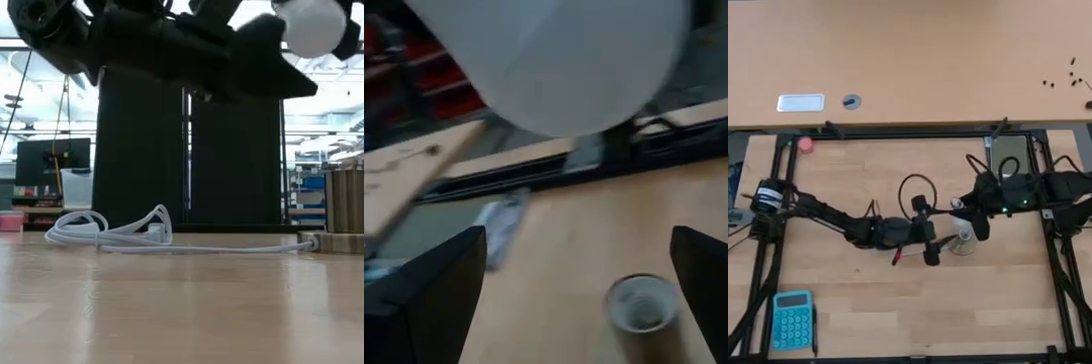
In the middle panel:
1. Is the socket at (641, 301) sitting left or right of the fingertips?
right
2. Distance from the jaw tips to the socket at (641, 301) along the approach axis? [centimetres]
6 centimetres
